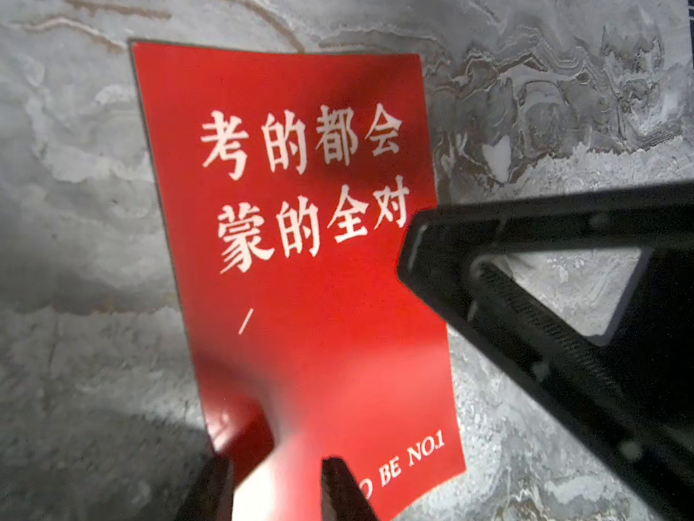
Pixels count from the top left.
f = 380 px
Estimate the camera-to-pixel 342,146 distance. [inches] Approx. 4.7 in.
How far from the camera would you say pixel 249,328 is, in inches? Approx. 3.9 in.
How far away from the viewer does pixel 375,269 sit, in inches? Approx. 5.1 in.
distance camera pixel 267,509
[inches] Approx. 4.0 in.
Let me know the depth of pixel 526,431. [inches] Approx. 7.6 in.
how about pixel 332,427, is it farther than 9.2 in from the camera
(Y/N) N.
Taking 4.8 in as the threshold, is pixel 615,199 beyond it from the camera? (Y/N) N.
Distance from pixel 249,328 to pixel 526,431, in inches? Approx. 6.1 in.
